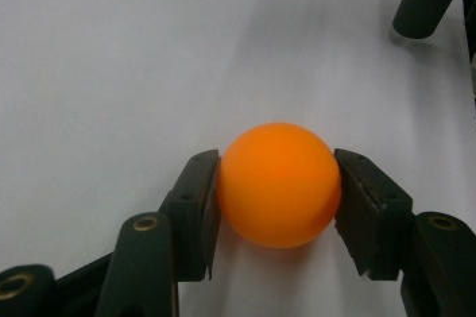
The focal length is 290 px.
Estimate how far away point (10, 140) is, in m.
0.115
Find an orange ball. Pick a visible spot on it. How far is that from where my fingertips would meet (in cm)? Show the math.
Where the fingertips would meet: at (274, 171), depth ~ 11.2 cm
Orange ball: at (278, 186), depth ~ 7.4 cm
Forward = object depth - fingertip depth = 7.4 - 11.2 = -3.8 cm
Right of the fingertips ~ -0.3 cm
Down from the fingertips ~ 0.2 cm
Total distance = sqrt(forward**2 + right**2 + down**2) = sqrt((-3.8)**2 + (-0.3)**2 + 0.2**2) = 3.8 cm
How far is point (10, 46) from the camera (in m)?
0.141
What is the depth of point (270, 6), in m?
0.188
